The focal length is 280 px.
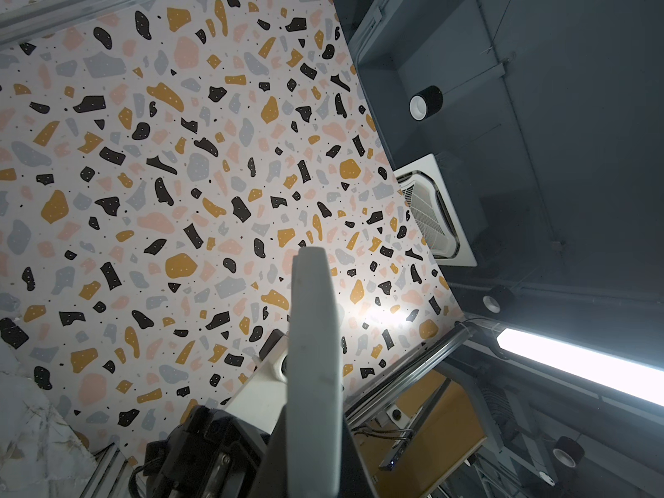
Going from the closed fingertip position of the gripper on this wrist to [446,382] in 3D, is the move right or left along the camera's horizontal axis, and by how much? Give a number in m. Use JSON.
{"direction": "right", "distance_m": 0.271}

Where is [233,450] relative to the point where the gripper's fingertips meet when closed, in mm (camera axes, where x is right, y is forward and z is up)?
(-60, 94, -77)

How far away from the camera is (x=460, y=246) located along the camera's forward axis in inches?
97.19

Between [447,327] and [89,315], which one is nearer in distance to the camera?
[89,315]

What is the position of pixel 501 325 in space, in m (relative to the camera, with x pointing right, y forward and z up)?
(0.435, 0.762, -0.188)

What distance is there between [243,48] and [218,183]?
0.990 feet

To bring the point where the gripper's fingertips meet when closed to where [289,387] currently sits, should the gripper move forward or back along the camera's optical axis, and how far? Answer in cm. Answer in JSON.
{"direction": "back", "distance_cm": 3.2}

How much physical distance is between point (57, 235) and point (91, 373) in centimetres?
27.4

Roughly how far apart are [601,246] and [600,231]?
109mm

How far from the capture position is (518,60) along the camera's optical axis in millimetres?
2253

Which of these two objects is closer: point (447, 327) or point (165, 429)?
point (165, 429)

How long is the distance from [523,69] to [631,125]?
0.75m

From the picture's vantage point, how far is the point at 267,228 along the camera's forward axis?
0.70 meters

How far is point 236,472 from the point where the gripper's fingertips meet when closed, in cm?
14.0

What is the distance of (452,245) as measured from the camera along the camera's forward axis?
2.53 meters

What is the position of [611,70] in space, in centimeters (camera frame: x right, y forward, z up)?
(166.9, 190.0, 99.9)

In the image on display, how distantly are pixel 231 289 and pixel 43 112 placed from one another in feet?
1.62

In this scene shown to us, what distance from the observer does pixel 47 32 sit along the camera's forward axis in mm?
509

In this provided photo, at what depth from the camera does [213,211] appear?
0.65 m

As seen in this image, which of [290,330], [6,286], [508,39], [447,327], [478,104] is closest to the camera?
[290,330]

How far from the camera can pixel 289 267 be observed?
71.9 centimetres

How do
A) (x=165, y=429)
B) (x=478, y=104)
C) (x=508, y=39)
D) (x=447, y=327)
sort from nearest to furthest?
(x=165, y=429) < (x=447, y=327) < (x=508, y=39) < (x=478, y=104)

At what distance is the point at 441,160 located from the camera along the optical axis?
2.33 metres

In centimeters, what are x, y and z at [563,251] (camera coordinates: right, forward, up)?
(192.7, 253.3, -2.9)

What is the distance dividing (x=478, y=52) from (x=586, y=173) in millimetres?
1195

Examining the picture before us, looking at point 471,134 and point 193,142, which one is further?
point 471,134

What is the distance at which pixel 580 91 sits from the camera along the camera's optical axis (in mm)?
2047
